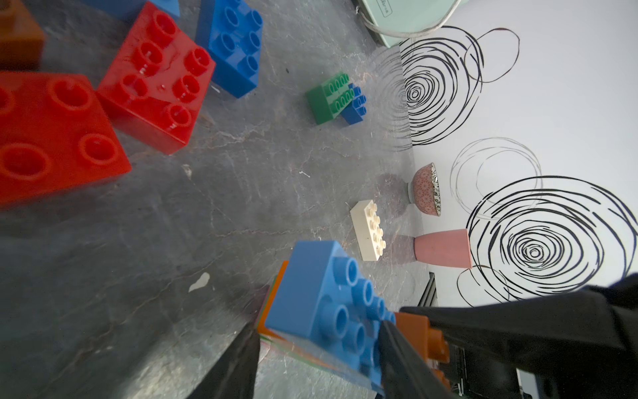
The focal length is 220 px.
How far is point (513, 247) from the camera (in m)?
0.568
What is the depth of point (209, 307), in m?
0.117
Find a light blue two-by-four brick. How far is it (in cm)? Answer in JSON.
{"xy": [321, 297], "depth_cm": 7.0}
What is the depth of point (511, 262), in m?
0.571
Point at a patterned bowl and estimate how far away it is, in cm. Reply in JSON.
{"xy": [426, 190], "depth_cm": 48.0}
